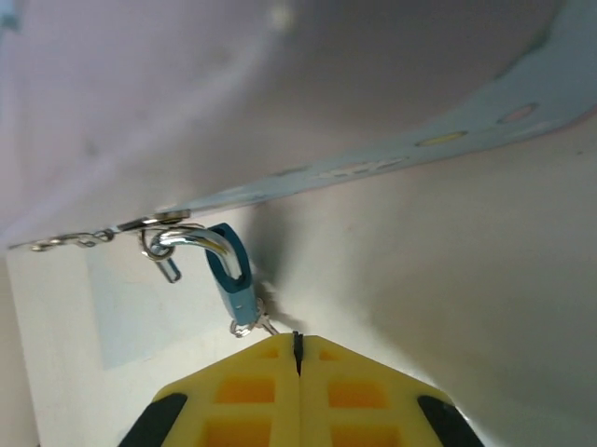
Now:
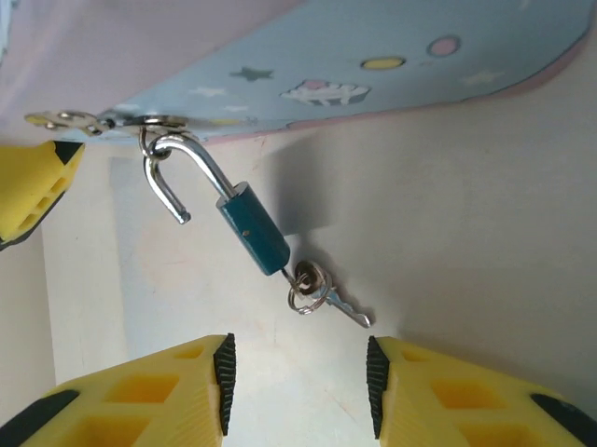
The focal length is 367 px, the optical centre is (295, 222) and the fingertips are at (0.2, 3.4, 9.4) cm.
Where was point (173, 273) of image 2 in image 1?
[130, 291]
